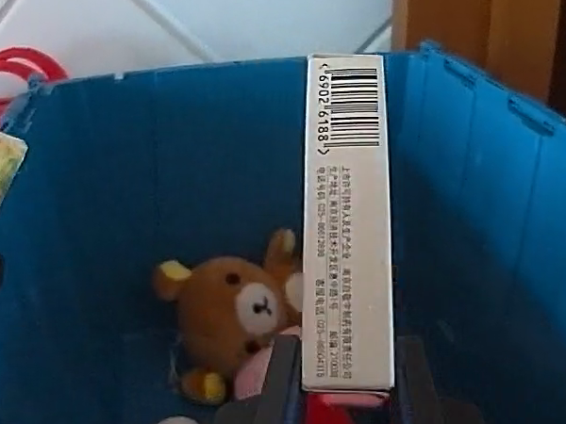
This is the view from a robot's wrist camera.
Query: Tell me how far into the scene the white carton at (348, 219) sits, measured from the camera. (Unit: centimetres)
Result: 10.9cm
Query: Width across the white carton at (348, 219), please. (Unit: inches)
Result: 0.6in
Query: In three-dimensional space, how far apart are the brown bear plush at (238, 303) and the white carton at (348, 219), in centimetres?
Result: 41.4cm
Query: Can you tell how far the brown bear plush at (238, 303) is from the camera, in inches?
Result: 19.8in
